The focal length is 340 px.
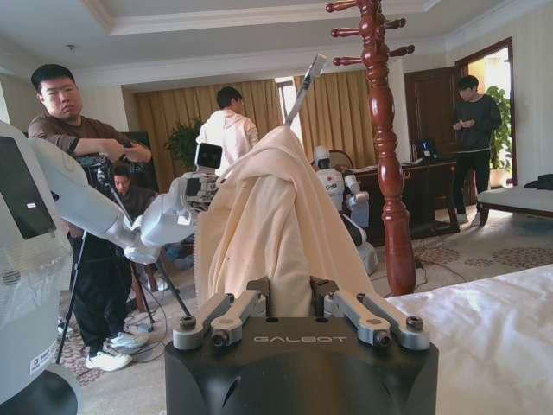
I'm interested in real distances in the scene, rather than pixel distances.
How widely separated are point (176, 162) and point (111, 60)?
147.4 centimetres

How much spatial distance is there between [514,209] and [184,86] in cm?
428.1

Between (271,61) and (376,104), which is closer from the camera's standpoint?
(376,104)

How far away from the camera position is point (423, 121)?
15.782 feet

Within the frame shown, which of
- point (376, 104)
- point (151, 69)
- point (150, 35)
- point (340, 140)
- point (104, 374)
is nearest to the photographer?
point (376, 104)

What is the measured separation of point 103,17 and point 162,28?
0.53 m

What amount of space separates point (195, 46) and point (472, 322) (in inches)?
156.37

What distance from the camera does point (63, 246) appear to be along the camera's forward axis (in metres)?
0.50

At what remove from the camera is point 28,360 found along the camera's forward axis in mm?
447

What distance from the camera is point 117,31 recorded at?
3269 mm

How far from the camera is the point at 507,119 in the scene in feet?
13.92

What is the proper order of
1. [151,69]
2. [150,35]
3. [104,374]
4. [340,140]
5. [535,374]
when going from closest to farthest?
[535,374]
[104,374]
[150,35]
[151,69]
[340,140]

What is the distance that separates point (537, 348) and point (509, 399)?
171 millimetres

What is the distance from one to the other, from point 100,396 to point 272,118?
14.197 feet

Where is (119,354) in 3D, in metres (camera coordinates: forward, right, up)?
(1.985, -0.904, -0.862)

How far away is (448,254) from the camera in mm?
3057

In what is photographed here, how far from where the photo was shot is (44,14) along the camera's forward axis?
9.188ft

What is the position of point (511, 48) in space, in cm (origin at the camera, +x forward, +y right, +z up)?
(391.6, 278.5, 187.5)

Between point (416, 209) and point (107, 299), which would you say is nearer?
point (107, 299)

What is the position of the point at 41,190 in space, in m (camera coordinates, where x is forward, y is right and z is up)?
(0.492, -0.339, 0.027)

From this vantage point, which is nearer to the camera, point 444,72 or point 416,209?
point 416,209

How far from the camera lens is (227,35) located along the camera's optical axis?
3681mm

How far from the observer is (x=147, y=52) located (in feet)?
12.64
